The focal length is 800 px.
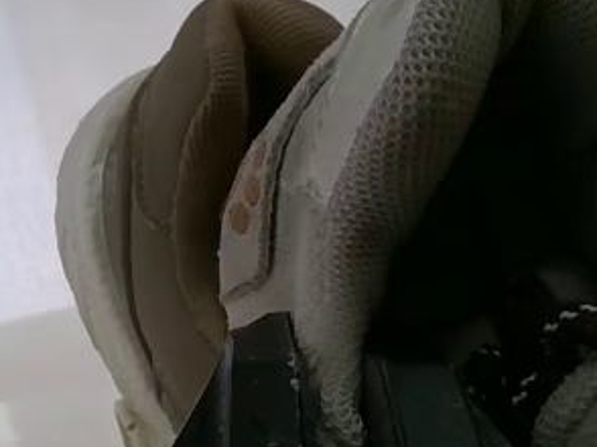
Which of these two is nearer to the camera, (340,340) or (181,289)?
(340,340)

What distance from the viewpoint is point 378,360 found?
8.0 cm

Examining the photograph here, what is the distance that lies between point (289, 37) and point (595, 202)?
6.9 centimetres

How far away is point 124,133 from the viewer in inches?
5.95

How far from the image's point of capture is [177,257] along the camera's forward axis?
0.430ft

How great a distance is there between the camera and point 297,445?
0.226 feet

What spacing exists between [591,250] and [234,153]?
58 mm

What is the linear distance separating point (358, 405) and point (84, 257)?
0.092 metres

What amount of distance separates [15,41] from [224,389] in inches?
27.45

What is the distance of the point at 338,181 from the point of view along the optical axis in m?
0.081

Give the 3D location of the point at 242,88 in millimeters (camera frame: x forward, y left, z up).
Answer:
(129, 9, 22)

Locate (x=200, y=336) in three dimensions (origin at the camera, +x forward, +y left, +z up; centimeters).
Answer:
(13.0, 1.6, -1.9)

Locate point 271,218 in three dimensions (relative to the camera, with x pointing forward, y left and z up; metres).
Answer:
(0.098, 0.003, 0.001)

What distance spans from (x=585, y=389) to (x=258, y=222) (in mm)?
43

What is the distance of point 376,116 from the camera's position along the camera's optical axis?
0.078 m

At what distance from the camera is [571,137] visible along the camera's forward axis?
87 millimetres

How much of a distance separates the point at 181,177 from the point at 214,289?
1.9 centimetres

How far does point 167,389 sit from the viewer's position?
0.138m

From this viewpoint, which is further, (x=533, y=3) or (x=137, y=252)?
(x=137, y=252)

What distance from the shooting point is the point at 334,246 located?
3.22 inches
